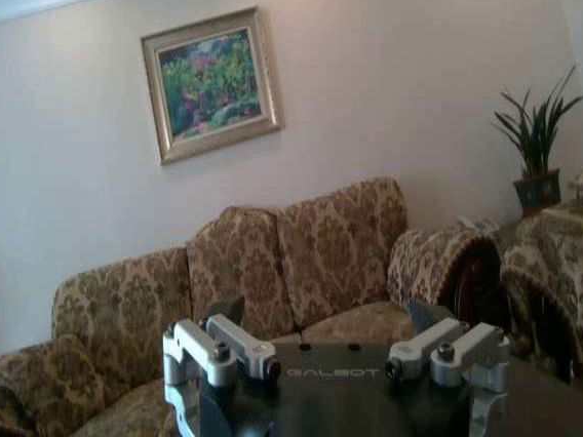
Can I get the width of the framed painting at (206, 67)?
2.6 ft
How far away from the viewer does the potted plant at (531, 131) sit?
7.3 ft
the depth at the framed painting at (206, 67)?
7.2 ft
